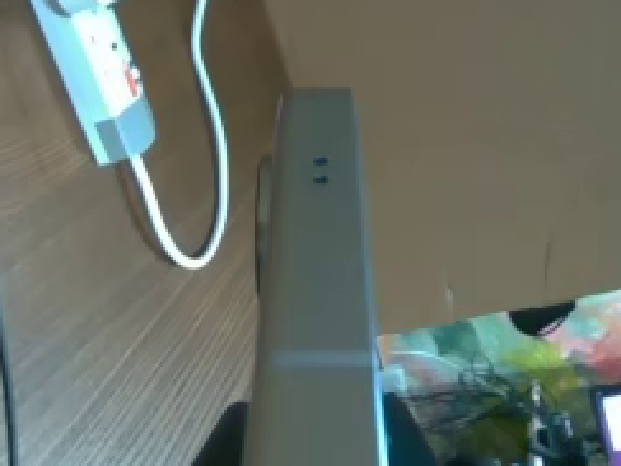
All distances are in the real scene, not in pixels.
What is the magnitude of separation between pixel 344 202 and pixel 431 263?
88.3cm

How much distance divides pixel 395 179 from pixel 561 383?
1.90 meters

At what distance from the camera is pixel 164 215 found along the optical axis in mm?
608

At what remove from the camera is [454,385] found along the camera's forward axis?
2.63 m

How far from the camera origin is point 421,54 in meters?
0.87

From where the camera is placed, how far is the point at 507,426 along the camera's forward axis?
2.50 m

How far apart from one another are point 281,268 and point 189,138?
23.11 inches

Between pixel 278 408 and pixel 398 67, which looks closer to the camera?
pixel 278 408

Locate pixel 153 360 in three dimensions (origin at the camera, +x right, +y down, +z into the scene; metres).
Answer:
(-0.105, 0.084, 0.565)

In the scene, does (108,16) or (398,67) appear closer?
(108,16)

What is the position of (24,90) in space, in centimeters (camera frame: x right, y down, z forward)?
(-16.8, -8.4, 48.0)

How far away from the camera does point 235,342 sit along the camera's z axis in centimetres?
68.2

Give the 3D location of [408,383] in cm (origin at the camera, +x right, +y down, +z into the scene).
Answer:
(31.6, 47.8, 271.6)

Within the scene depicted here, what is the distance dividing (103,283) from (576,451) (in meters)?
2.20

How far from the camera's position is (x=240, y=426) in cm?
8.5

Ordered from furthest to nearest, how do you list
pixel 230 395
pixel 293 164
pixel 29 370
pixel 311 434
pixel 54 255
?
pixel 230 395, pixel 54 255, pixel 29 370, pixel 293 164, pixel 311 434

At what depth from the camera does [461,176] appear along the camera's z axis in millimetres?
921

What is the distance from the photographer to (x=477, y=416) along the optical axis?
2590 mm

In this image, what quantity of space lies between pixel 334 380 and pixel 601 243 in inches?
35.43

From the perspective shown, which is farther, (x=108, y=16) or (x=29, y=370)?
(x=108, y=16)

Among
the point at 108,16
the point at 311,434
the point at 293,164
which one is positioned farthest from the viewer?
the point at 108,16

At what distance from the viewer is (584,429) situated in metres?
2.53

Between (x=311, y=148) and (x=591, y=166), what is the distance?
0.83m
